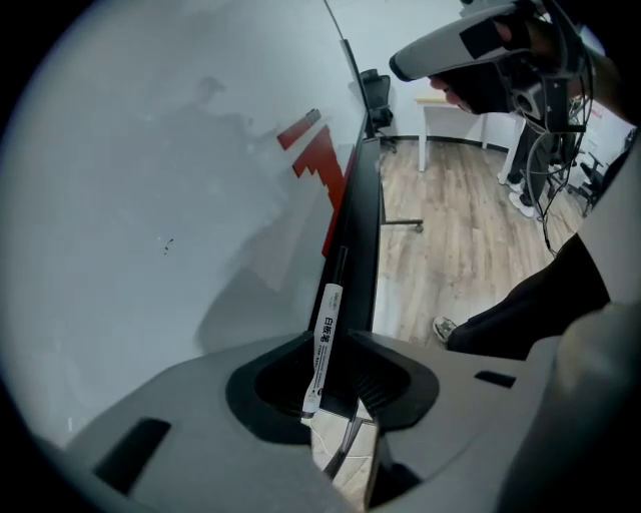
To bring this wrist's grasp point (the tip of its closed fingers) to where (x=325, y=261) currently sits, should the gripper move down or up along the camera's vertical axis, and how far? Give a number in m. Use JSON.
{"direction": "up", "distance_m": 0.048}

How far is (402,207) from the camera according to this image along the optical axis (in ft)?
4.011

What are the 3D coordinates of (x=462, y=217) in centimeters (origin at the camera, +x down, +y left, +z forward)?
(-31.8, -116.9, 99.3)

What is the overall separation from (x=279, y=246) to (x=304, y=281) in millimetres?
37

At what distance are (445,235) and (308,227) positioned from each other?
128.9 centimetres

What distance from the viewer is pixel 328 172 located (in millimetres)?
149

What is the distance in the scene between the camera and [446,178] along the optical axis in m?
1.218

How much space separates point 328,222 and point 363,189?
0.277 feet

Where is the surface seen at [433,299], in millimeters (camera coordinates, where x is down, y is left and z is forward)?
(272, -684, 806)

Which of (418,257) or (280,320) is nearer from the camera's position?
(280,320)

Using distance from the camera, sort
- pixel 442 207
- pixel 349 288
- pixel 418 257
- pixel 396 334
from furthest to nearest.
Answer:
pixel 442 207, pixel 418 257, pixel 396 334, pixel 349 288

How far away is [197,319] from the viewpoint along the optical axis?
4.4 centimetres

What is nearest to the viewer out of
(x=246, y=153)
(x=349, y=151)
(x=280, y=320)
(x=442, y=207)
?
(x=246, y=153)

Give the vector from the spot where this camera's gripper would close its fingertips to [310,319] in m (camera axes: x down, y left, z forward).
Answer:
(0.003, 0.019, 0.017)

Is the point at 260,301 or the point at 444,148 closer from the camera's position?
the point at 260,301

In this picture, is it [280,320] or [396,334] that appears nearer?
[280,320]

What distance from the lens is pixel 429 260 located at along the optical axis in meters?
0.939

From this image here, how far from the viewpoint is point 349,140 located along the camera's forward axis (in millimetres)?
222

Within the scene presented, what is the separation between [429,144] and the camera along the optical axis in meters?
1.568

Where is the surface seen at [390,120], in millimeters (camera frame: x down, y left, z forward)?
(-1595, -786, 1349)

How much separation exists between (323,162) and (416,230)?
47.01 inches

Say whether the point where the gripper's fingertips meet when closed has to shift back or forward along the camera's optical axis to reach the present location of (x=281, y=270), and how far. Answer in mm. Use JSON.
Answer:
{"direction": "back", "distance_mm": 21}

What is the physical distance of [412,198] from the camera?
4.050ft

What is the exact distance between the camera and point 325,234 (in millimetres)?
144

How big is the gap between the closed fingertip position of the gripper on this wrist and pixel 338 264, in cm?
5.7

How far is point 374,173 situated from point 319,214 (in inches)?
5.35

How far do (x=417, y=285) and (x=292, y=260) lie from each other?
1022mm
